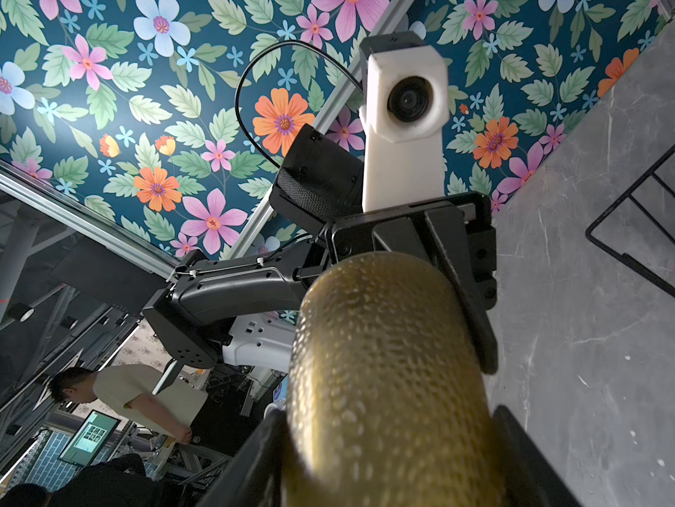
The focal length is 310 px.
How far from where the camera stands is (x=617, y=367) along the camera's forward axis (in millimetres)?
295

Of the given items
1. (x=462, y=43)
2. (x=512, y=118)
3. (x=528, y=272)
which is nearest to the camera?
(x=528, y=272)

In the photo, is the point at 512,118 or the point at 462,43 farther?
the point at 512,118

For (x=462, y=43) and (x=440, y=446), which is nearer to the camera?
(x=440, y=446)

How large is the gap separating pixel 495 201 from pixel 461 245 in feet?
2.030

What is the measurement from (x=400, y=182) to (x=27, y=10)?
2.519 ft

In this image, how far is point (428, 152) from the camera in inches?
5.86

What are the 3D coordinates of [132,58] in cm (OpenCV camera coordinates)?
(-36.0, -32.5, 60.1)

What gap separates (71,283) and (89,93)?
1.454ft

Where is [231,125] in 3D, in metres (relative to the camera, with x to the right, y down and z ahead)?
(-0.204, -0.236, 0.639)

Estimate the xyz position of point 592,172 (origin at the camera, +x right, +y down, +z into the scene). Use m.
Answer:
(0.413, -0.122, 0.442)

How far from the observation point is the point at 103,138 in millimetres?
668

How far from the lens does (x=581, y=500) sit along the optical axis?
27.1 cm

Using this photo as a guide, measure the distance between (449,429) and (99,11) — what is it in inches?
30.67

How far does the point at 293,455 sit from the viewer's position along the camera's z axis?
0.079 m

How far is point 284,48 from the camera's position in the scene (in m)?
0.572

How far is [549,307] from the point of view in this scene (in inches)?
15.72

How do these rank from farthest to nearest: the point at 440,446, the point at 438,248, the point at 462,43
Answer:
the point at 462,43
the point at 438,248
the point at 440,446

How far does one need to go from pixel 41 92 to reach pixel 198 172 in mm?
277

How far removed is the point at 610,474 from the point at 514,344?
0.176 meters

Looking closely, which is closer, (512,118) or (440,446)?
(440,446)

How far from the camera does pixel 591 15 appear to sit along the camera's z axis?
0.496 meters

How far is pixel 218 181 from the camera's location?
2.269 ft
